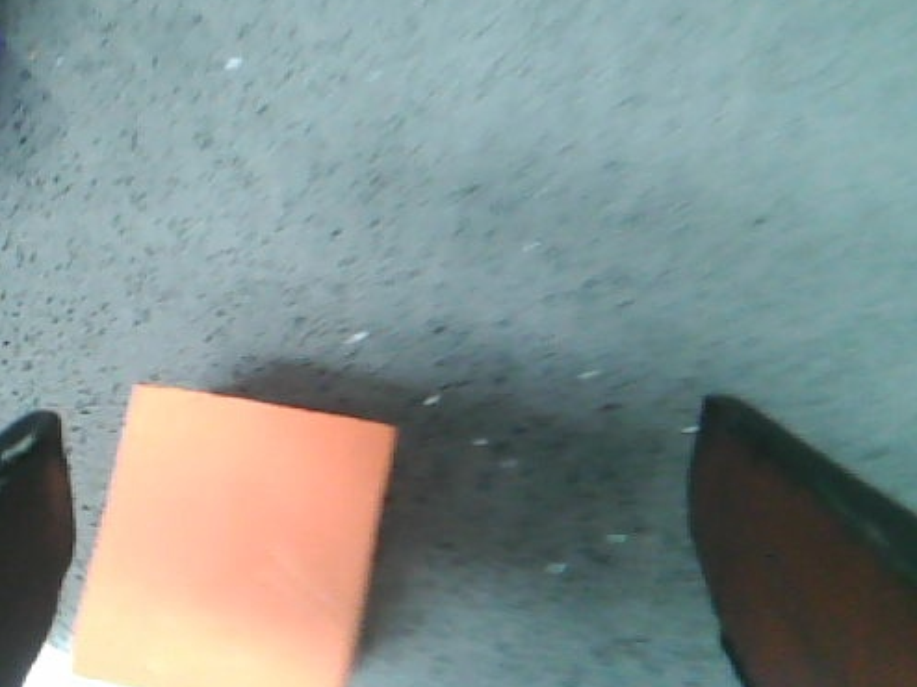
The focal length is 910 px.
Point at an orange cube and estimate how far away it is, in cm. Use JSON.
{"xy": [229, 570], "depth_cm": 19.0}
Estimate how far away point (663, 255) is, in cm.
27.4
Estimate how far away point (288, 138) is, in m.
0.28
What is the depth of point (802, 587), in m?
0.09
